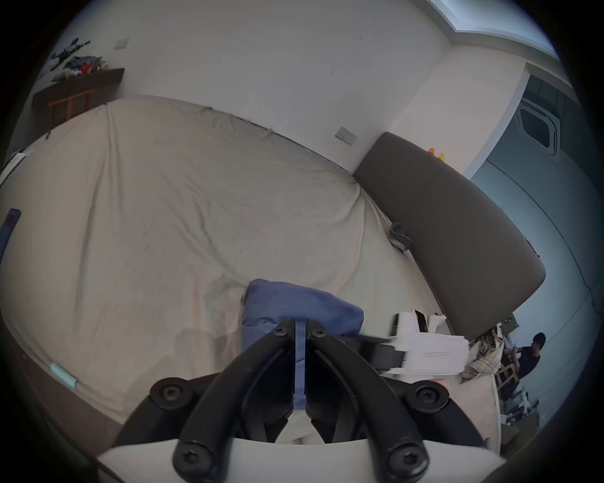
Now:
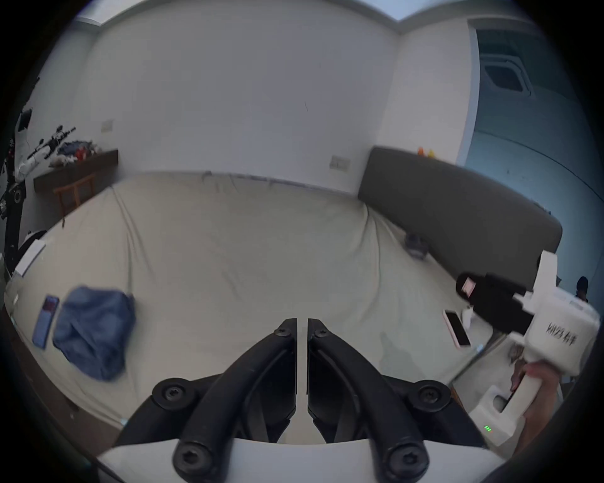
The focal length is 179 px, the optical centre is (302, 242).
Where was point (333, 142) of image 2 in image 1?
[346, 114]
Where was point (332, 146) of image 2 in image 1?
[344, 117]
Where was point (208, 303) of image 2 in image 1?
[169, 233]
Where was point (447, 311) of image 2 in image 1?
[417, 311]
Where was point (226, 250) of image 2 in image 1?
[205, 182]
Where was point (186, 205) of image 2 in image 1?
[176, 131]
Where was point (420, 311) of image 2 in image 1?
[393, 302]
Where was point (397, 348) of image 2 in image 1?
[366, 333]
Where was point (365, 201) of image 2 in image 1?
[359, 181]
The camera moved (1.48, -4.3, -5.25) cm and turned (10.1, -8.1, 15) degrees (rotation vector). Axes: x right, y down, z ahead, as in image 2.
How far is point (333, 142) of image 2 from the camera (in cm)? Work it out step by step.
Same point in image 1: (346, 114)
Lens distortion: too large to triangulate
Depth by eye ≈ 131.4 cm
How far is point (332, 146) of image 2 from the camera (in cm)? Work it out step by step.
Same point in image 1: (344, 117)
Lens distortion: too large to triangulate
Depth by eye ≈ 132.8 cm
